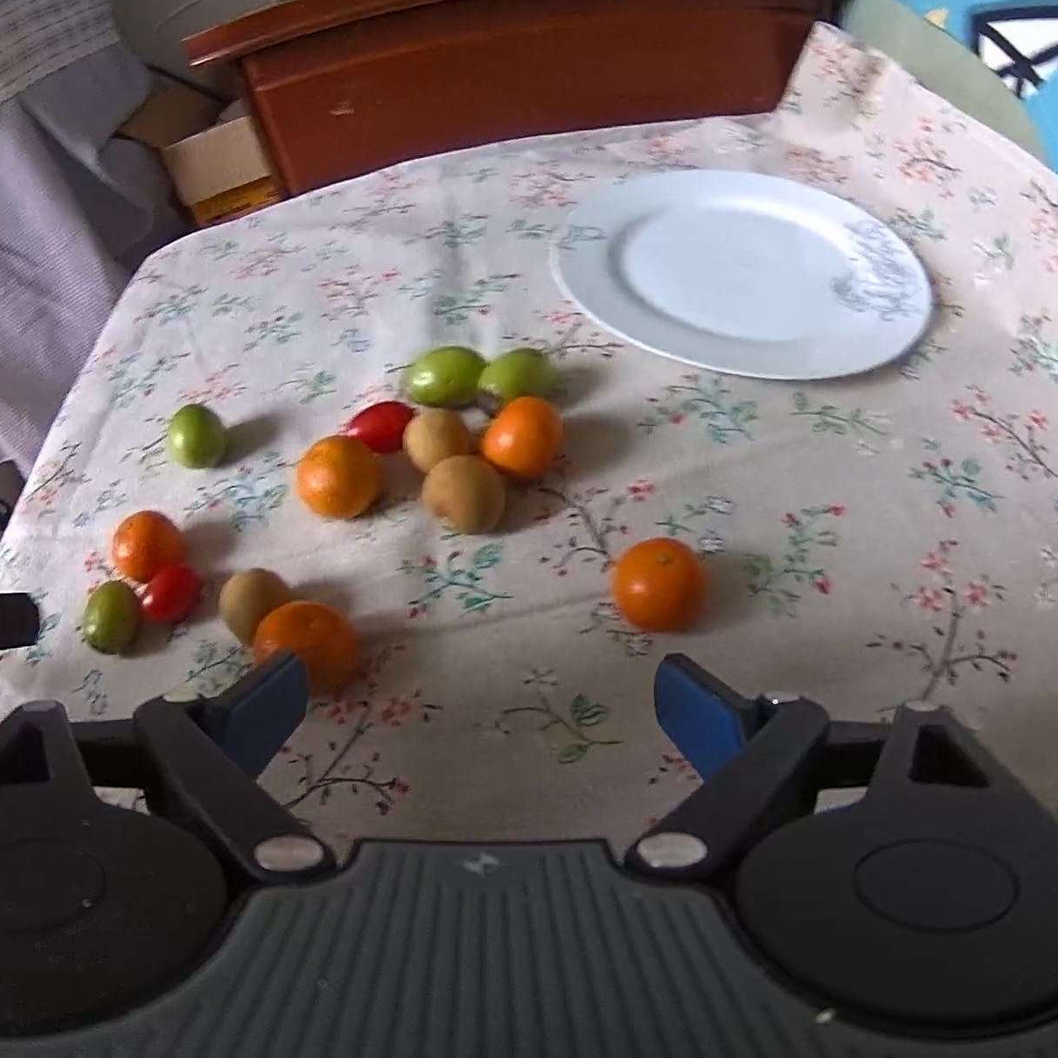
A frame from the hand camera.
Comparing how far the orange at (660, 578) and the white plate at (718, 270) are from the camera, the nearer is the orange.
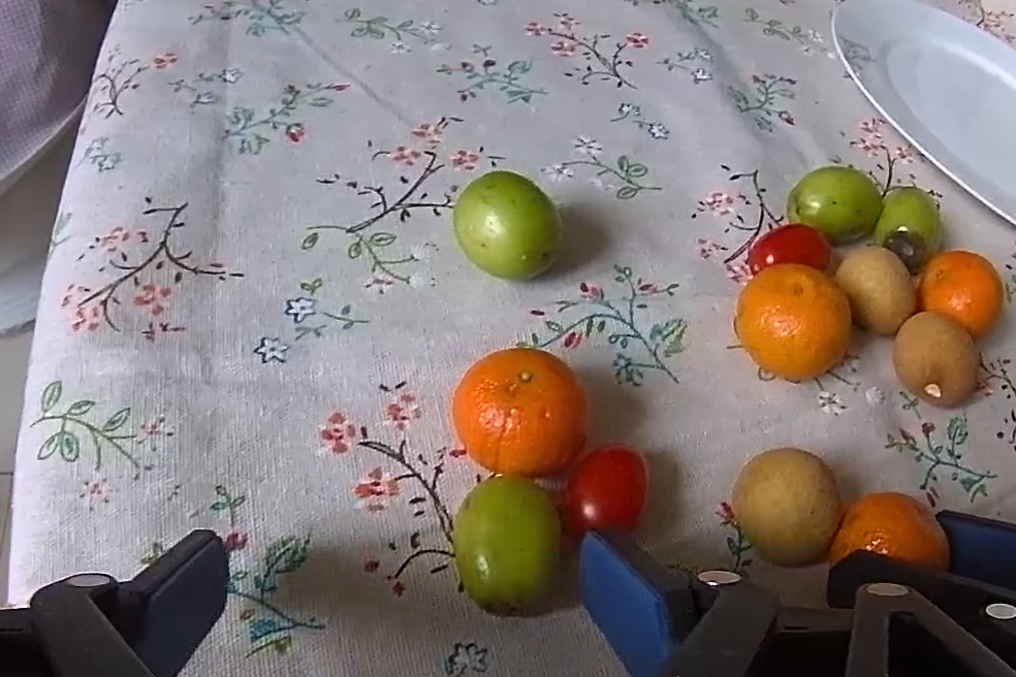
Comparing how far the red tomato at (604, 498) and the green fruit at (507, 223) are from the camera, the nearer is the red tomato.
